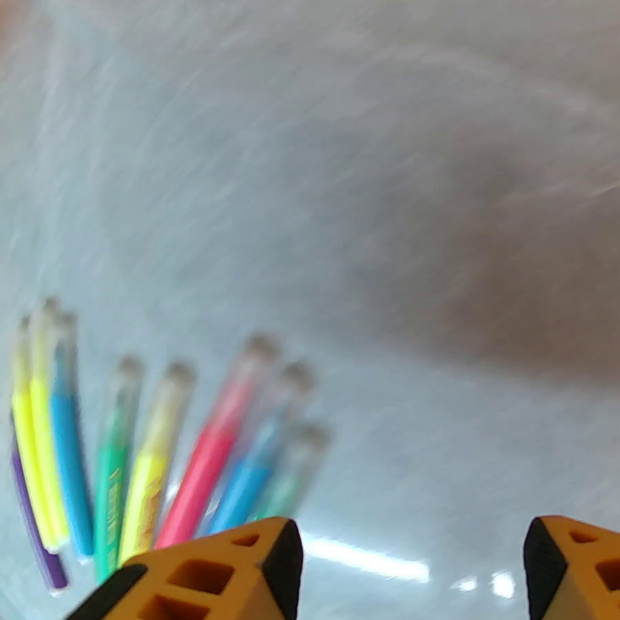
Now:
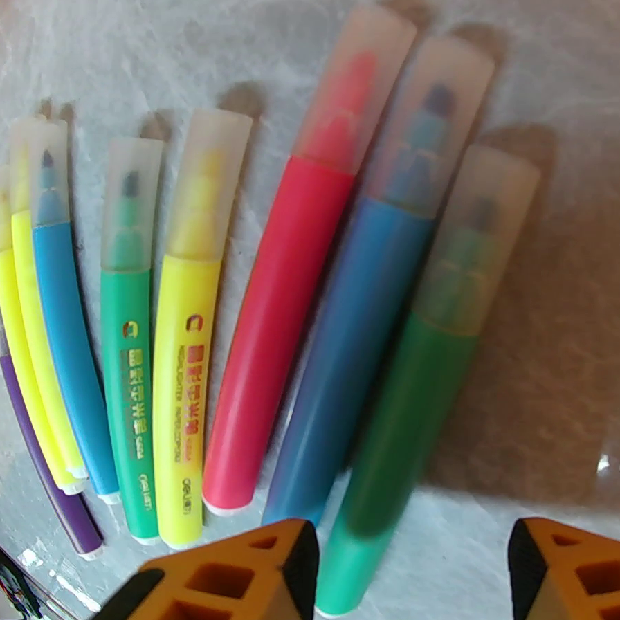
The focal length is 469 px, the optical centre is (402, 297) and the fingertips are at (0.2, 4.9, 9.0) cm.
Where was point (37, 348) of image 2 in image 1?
[46, 465]
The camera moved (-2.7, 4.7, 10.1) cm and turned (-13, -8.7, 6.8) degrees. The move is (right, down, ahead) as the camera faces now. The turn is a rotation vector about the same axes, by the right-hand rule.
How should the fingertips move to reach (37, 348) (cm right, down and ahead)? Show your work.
Same point in image 1: (46, 465)
Lens distortion: too large to triangulate
Depth ≈ 12.0 cm
Right of the camera ≈ -12.6 cm
Down from the camera ≈ 1.7 cm
Offset = (right, down, depth) − fingertips = (-12.6, 1.7, 12.0) − (0.2, 4.9, 9.0) = (-12.8, -3.2, 3.0) cm
Between the fingers? no
